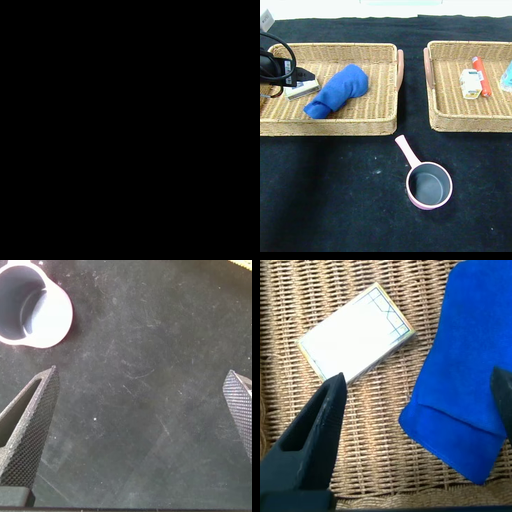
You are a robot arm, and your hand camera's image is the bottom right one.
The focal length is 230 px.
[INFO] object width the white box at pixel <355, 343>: 6.4 centimeters.
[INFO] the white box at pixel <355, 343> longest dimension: 9.7 centimeters.
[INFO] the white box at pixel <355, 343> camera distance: 21.2 centimeters.
